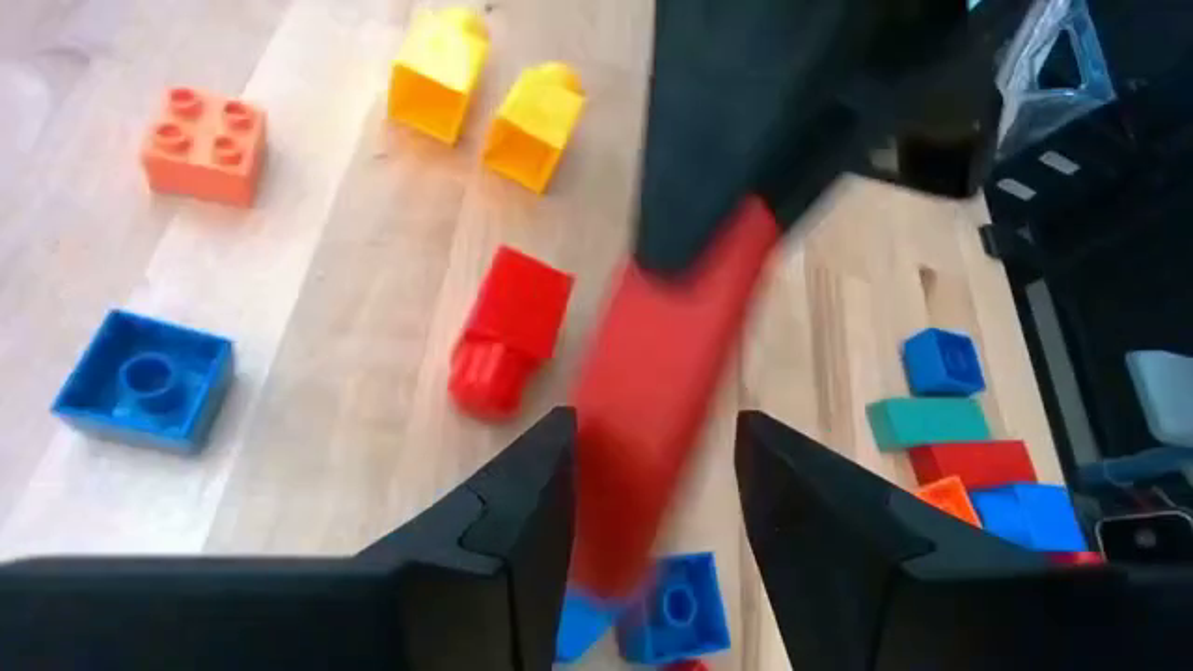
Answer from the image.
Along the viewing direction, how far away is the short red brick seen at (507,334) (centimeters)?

It's roughly 20.7 cm from the lens.

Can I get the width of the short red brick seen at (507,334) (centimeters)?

About 3.1 cm.

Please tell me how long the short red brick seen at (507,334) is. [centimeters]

About 6.2 cm, I think.

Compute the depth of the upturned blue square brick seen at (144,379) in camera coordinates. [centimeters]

I'd say 17.0 cm.

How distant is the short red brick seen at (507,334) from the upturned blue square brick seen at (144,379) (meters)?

It's about 0.106 m.

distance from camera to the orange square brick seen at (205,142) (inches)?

Estimated at 7.9 in.

